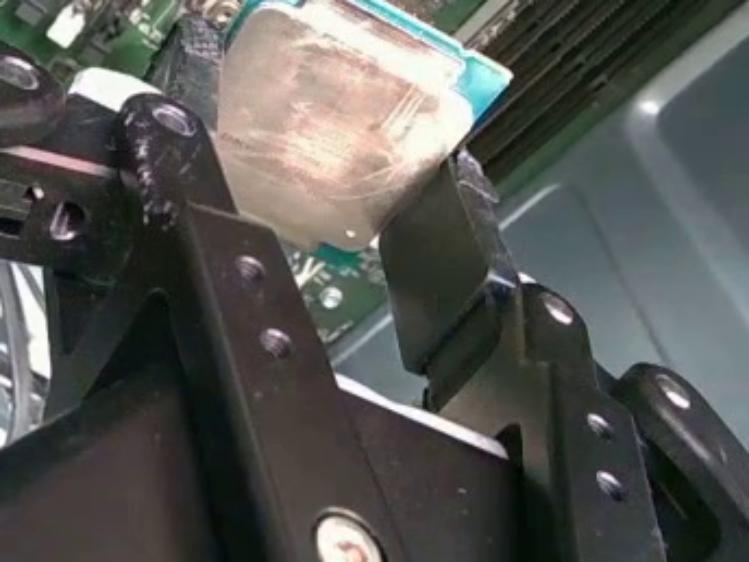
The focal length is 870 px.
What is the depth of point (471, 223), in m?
0.135
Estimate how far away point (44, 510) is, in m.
0.061
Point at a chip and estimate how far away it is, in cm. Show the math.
Location: (353, 131)
Edges: (224, 56), (430, 174)
Size in the image = √((430 - 224)² + (174 - 56)²) = 237 px
Actual size ≈ 4.1 cm
Depth = focal length · actual size / size in the image = 870 · 4.1 / 237 = 15.1 cm
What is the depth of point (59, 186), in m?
0.104
